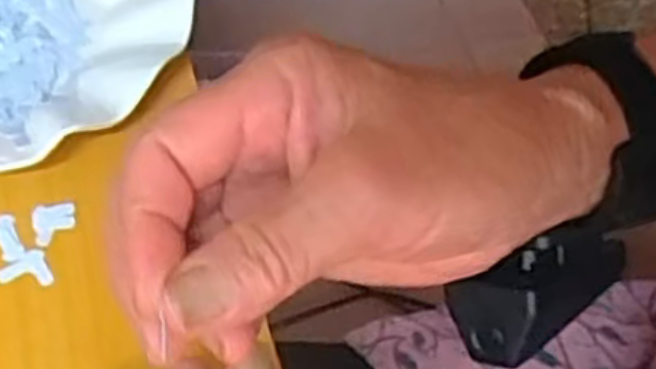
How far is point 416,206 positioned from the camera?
245 mm

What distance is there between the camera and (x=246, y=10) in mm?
1189

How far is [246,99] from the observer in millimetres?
258

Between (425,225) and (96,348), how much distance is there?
0.155 metres

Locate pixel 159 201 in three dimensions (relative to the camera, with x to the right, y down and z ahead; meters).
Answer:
(-0.043, 0.004, 0.249)

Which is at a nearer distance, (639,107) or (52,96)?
(639,107)

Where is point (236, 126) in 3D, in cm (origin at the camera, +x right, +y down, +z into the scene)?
(-2.4, -1.5, 25.6)

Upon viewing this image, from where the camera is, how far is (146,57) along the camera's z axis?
41.6 cm

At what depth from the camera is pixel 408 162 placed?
25.0 centimetres

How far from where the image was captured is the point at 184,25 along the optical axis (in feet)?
1.381

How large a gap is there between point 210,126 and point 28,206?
15.9 centimetres

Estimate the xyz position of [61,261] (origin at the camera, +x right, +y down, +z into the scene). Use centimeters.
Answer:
(-10.2, 2.9, 36.9)

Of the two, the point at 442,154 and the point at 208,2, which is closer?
the point at 442,154

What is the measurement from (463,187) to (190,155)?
0.227ft

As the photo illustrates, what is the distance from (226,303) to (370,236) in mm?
39

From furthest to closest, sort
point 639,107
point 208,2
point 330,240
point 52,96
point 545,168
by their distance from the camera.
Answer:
point 208,2, point 52,96, point 639,107, point 545,168, point 330,240

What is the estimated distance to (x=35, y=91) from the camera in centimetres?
41.0

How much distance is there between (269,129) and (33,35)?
218 mm

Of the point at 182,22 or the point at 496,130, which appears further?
the point at 182,22

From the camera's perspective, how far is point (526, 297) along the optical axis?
32.2 cm

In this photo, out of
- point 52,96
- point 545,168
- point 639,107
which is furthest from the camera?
point 52,96

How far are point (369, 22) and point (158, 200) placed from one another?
39.11 inches

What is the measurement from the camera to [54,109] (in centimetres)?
40.1
